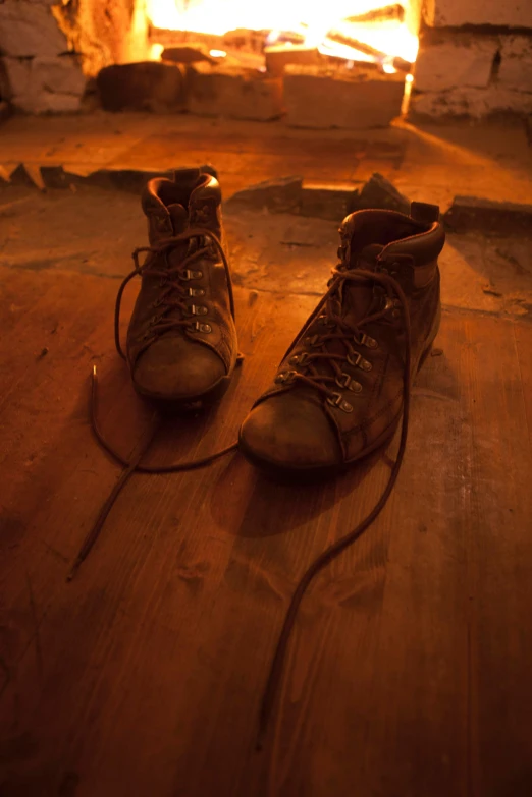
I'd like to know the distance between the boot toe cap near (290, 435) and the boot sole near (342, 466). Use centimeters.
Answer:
approximately 6.4 centimeters
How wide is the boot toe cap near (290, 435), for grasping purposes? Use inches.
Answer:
approximately 3.8 inches
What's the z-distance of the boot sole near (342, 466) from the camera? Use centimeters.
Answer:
approximately 69.8 centimeters
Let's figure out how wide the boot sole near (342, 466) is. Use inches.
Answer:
approximately 4.4 inches
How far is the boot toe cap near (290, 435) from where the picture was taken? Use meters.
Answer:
approximately 0.680 meters
